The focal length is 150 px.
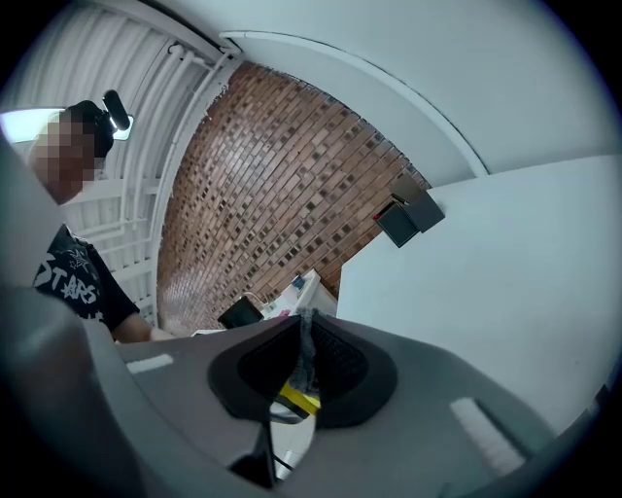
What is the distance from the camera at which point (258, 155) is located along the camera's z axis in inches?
32.28

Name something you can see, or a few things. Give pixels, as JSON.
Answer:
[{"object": "thin grey cloth", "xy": [306, 341]}]

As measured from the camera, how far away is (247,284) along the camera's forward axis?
3.663 feet

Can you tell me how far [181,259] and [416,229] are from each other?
6.756 feet

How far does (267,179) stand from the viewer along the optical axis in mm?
844

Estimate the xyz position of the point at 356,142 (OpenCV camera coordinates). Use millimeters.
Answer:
(247, -530, 655)

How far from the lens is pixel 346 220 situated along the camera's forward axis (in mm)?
779

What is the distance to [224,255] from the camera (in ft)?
3.65

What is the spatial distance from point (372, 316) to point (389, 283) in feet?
0.31

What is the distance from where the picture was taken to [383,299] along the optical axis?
0.29m

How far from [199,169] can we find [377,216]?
54.07 inches

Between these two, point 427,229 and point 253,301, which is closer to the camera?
point 427,229

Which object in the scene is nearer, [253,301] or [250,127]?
[250,127]

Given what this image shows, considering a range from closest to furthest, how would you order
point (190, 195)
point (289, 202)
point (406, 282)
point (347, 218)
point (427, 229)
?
1. point (406, 282)
2. point (427, 229)
3. point (347, 218)
4. point (289, 202)
5. point (190, 195)

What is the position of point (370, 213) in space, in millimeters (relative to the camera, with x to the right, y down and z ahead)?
(328, -162, 733)

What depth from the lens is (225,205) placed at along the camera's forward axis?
98.8 cm

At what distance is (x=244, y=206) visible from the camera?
37.06 inches

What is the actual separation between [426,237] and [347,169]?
0.55 m
